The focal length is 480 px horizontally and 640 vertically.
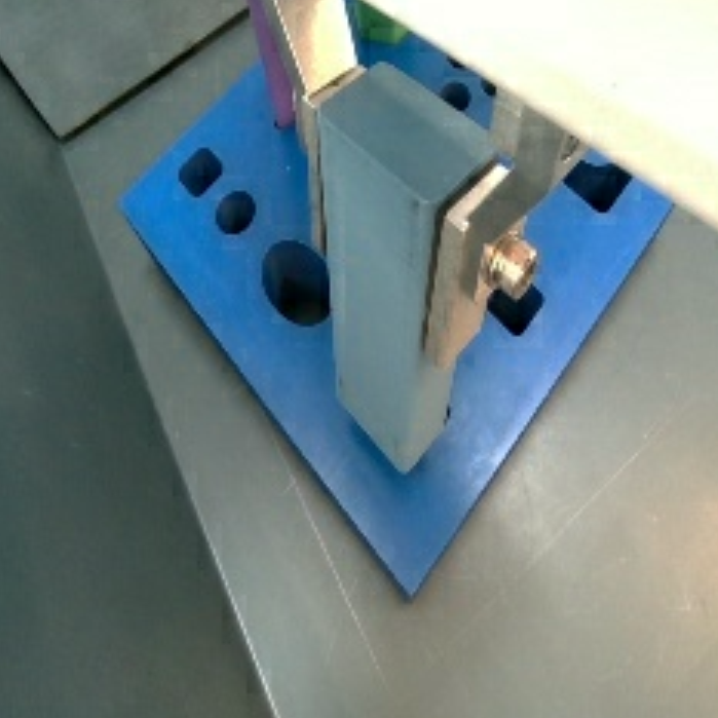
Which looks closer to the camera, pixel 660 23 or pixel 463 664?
pixel 660 23

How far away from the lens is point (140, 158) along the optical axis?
0.353 m

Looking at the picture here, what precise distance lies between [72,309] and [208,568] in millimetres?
133

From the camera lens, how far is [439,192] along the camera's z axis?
0.361ft

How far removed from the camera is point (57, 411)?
0.218 meters

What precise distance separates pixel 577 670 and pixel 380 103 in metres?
0.216

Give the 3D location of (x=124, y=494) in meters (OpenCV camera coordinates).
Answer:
(-0.111, 0.048, 0.227)

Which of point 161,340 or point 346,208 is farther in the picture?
point 161,340

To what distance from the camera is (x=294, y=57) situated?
0.410 ft

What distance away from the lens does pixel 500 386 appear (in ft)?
0.732

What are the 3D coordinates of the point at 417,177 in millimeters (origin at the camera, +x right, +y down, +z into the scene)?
(14, -32, 112)

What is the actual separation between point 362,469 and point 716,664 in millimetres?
183

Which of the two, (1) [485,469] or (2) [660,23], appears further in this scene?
(1) [485,469]

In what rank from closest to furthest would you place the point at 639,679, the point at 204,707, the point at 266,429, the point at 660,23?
1. the point at 660,23
2. the point at 204,707
3. the point at 639,679
4. the point at 266,429

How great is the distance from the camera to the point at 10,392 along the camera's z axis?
0.200m

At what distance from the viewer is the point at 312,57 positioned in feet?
0.418

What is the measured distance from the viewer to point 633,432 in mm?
261

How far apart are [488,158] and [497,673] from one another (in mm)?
192

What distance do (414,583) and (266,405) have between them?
0.092 m

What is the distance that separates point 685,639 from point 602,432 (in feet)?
0.272

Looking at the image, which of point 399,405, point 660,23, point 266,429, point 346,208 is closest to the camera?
point 660,23

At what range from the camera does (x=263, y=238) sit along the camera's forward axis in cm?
26.1

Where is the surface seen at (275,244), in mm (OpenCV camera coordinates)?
(-45, -46, 260)
